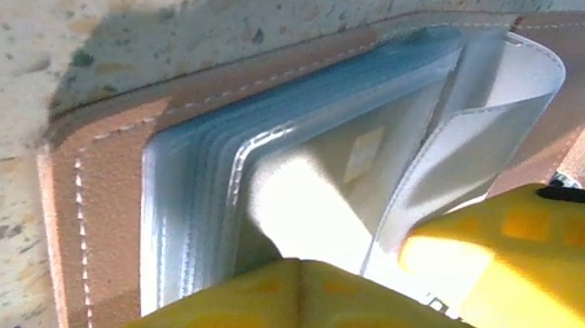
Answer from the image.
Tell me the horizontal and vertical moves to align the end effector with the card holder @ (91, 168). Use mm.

Left: 25 mm; up: 38 mm

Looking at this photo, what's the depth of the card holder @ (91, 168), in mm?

61 mm

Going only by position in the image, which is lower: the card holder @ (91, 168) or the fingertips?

The fingertips

